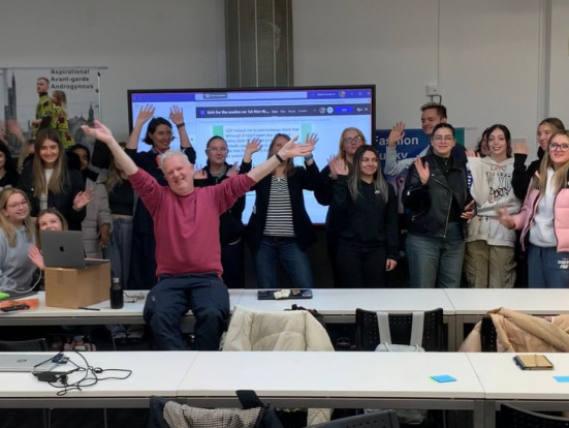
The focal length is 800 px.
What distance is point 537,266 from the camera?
5580 millimetres

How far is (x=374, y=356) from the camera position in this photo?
12.0 ft

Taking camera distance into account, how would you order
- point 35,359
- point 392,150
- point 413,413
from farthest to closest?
point 392,150, point 413,413, point 35,359

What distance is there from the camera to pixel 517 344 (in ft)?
12.7

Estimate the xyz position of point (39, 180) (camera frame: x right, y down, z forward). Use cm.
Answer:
(-183, -25, 595)

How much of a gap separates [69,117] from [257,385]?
525 cm

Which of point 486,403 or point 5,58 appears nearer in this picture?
point 486,403

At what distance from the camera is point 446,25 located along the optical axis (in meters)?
7.69

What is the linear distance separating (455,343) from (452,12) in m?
4.13

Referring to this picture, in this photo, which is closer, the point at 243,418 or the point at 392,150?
the point at 243,418

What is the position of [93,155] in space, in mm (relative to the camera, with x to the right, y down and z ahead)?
(-1663, -508, 6948)

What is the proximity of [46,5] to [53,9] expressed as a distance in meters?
0.07

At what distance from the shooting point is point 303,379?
131 inches

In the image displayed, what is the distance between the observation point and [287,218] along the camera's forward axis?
6018mm

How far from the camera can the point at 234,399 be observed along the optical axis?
10.5 ft

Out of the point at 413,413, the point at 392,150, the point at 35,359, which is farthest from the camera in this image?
the point at 392,150

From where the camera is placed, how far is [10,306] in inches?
186

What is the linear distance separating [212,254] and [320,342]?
111 cm

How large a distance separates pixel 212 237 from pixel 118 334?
175 centimetres

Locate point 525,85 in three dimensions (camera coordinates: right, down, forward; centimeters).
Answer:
(229, -122, 771)

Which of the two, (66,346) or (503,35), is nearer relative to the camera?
(66,346)

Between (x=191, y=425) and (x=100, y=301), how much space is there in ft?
7.58

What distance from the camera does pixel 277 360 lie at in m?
3.62
